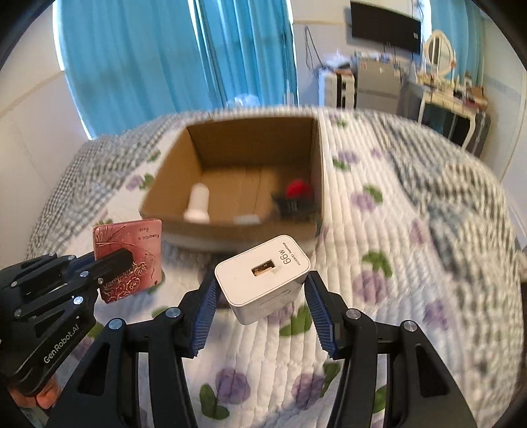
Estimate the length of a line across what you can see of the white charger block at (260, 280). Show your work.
True span ≈ 4.8 cm
Edge pixels: (225, 298), (308, 258)
Span in the image = √((308 - 225)² + (298 - 258)²) = 92 px
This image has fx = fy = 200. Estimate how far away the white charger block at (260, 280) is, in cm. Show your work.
Distance from the camera = focal length × true span / span in the image = 200 × 4.8 / 92 = 10.4 cm
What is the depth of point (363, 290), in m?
0.215
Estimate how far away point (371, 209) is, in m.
0.280
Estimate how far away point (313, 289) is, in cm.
9.4
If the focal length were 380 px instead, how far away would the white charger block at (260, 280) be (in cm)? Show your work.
Distance from the camera = focal length × true span / span in the image = 380 × 4.8 / 92 = 19.8 cm
